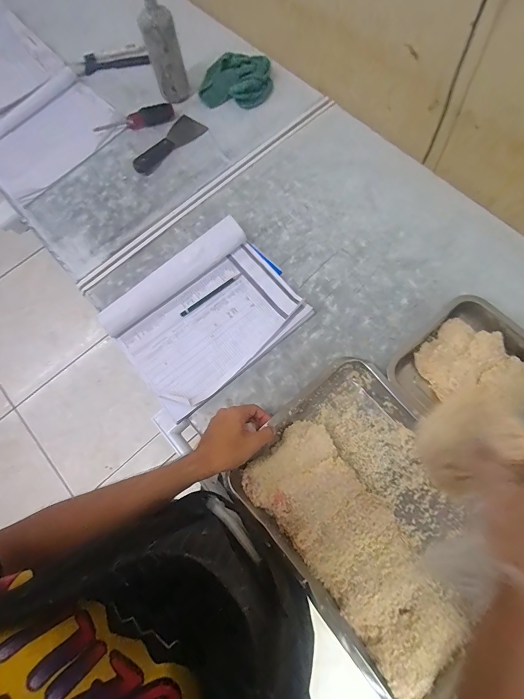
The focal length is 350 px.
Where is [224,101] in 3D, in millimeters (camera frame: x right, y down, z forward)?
(-85, -558, 782)

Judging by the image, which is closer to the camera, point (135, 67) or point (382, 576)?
point (382, 576)

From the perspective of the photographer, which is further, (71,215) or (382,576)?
(71,215)

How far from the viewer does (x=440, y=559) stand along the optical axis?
32.1 centimetres

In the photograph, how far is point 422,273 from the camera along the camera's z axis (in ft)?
2.069

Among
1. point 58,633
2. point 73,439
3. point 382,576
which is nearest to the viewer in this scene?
point 58,633

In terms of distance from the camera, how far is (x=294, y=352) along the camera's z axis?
1.963 ft

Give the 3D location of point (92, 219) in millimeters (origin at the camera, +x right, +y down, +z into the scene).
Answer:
(-345, -264, 706)

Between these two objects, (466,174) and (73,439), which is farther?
(73,439)

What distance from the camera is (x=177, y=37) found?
2.281ft

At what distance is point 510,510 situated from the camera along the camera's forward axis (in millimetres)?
297

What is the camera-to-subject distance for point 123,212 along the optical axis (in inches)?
27.82

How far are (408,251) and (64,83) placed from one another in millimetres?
860

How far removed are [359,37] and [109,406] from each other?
145.6 centimetres

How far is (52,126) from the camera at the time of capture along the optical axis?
84.5 centimetres

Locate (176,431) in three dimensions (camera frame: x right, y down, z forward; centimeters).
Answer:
(-14.6, 13.9, 59.0)

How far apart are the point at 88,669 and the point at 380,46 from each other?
1.144m

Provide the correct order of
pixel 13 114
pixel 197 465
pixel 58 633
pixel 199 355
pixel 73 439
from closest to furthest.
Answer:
1. pixel 58 633
2. pixel 197 465
3. pixel 199 355
4. pixel 13 114
5. pixel 73 439

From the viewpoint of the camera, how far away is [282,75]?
777 mm

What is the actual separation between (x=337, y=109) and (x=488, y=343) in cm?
59.8

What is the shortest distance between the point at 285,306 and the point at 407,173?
40.2cm

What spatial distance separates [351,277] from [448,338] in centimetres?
19.4

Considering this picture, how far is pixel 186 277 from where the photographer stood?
622 millimetres
